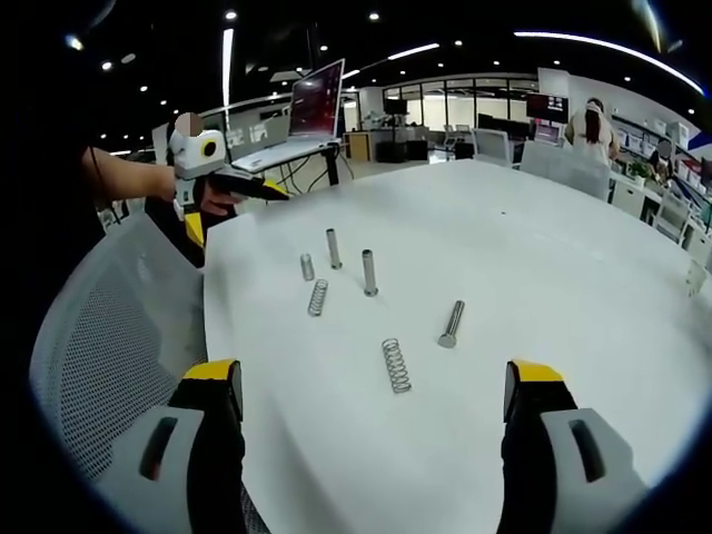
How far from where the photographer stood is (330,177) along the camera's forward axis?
81.6 centimetres

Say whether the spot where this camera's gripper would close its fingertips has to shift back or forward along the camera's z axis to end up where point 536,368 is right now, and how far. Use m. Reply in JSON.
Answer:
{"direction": "back", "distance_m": 0.050}

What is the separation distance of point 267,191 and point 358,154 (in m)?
5.293

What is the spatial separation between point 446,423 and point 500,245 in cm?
30.2

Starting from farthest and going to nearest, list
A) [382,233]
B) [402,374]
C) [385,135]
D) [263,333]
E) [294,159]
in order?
[385,135] → [294,159] → [382,233] → [263,333] → [402,374]

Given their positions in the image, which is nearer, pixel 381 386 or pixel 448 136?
pixel 381 386

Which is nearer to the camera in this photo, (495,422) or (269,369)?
(495,422)

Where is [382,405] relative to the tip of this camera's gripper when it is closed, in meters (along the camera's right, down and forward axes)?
(0.009, 0.053, 0.039)

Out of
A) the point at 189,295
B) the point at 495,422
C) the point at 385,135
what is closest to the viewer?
the point at 495,422

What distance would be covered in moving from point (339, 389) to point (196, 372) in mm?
132

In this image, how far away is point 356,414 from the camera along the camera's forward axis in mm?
159

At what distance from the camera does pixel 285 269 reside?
1.130ft

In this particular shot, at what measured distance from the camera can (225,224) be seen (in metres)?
0.567

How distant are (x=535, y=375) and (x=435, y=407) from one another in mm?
111

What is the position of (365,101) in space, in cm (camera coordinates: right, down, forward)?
(-1.3, -431.1, 526.1)

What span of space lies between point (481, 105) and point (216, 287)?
254.47 inches

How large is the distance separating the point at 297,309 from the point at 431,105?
664.0 centimetres

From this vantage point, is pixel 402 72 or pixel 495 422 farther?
pixel 402 72

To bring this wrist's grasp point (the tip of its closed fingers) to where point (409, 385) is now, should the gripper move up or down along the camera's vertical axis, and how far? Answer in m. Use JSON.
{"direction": "down", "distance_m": 0.042}

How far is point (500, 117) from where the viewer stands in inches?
166.15

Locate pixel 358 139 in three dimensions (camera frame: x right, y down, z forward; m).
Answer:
(-0.162, -2.803, 4.854)

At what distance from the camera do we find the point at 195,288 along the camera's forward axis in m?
0.318

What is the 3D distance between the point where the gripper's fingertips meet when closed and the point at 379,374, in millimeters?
75

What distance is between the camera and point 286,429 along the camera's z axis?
147mm

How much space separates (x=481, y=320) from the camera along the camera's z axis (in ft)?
0.743

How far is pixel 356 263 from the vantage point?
0.342m

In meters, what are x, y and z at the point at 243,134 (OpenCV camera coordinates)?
(-3.003, -3.152, 4.579)
